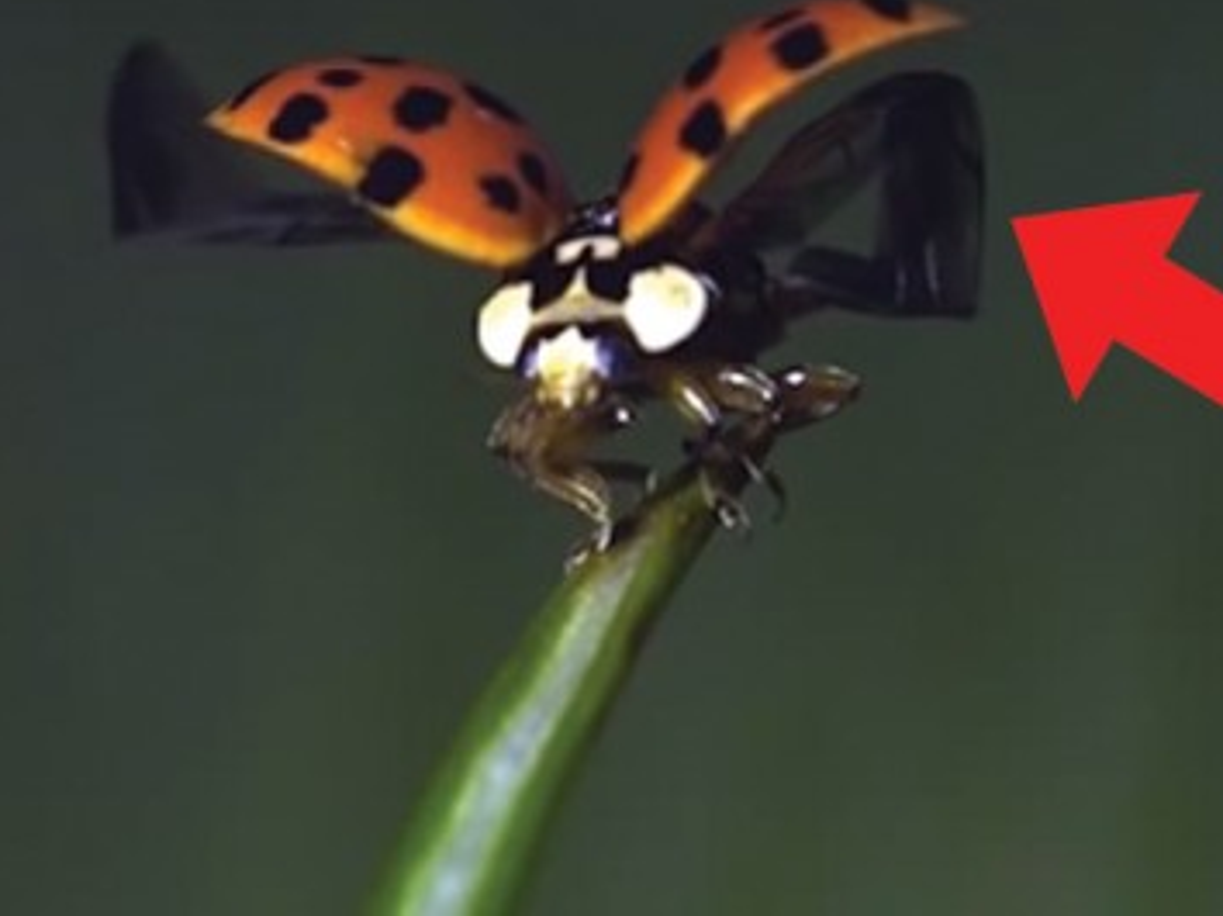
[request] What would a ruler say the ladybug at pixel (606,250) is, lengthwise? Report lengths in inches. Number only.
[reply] 0.5
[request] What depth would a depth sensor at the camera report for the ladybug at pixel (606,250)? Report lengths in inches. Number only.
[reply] 2.2
